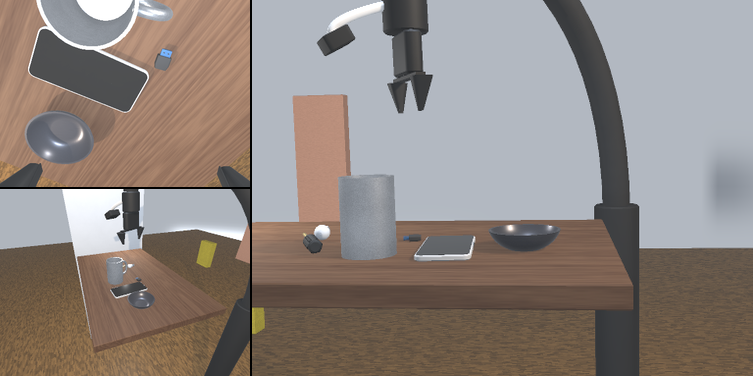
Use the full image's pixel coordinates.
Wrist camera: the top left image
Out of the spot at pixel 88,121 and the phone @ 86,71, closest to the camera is the phone @ 86,71.
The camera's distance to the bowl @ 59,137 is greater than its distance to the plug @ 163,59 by 7.8 centimeters.
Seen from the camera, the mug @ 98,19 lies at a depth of 27.8 centimeters.
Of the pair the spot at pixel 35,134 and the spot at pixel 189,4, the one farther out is the spot at pixel 35,134.
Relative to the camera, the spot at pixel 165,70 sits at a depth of 31.4 centimeters.
